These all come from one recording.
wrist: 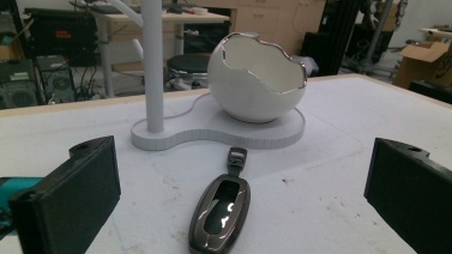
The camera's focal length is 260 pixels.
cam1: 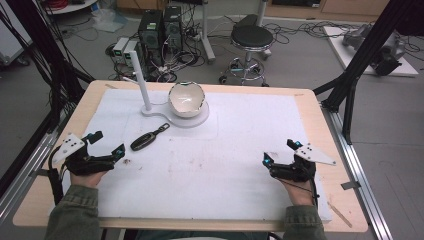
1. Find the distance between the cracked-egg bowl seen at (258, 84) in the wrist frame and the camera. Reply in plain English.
The cracked-egg bowl seen at (258, 84) in the wrist frame appears at a camera distance of 301 millimeters.
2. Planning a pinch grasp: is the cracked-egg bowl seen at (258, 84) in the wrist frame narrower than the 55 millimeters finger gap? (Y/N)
N
